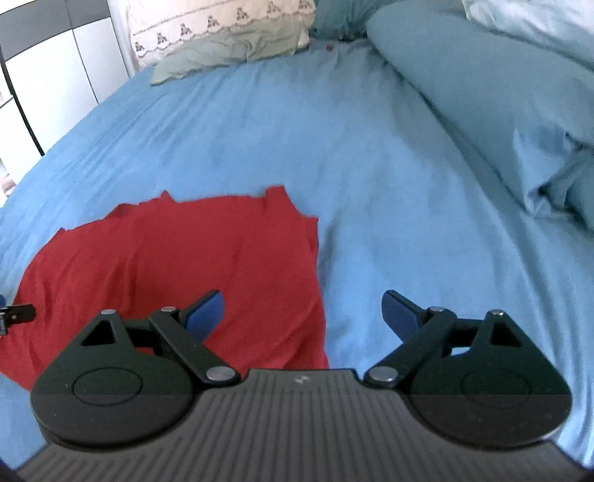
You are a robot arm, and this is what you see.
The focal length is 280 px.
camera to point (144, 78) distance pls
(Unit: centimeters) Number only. 97.2
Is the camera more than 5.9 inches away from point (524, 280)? yes
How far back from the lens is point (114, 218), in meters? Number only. 0.340
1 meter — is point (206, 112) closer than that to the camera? yes
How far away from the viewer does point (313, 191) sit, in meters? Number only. 0.336
